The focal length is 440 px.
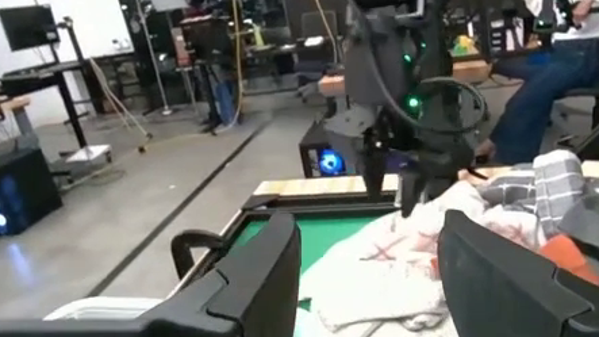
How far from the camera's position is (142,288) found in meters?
2.215

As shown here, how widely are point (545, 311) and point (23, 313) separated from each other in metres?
2.648

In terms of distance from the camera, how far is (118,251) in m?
2.647

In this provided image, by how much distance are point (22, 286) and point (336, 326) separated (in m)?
2.569

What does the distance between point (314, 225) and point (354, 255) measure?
0.261 m

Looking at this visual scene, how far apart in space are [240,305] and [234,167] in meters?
3.617

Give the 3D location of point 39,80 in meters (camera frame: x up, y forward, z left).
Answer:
(0.719, 3.668, 2.109)

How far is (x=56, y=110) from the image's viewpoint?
464.7cm

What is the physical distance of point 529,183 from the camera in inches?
24.27

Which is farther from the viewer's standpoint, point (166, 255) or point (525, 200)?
point (166, 255)

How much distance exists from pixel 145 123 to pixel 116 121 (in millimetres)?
352

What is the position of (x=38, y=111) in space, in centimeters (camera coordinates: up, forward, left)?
(58.4, 461.5, 266.1)

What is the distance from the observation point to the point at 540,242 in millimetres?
550

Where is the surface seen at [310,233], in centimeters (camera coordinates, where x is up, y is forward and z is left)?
(-11.4, 77.4, -2.0)

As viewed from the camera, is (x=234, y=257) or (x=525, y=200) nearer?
(x=234, y=257)

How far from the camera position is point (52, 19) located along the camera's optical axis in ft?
12.048

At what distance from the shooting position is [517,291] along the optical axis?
6.7cm

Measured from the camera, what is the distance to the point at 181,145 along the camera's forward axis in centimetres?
451.1

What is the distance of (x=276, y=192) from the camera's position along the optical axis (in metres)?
0.944

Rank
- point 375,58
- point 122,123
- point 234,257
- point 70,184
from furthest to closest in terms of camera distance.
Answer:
1. point 122,123
2. point 70,184
3. point 375,58
4. point 234,257

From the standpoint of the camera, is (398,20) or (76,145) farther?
(76,145)

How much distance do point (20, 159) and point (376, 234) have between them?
3.390 meters

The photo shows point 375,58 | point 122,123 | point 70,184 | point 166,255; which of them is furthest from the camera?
point 122,123
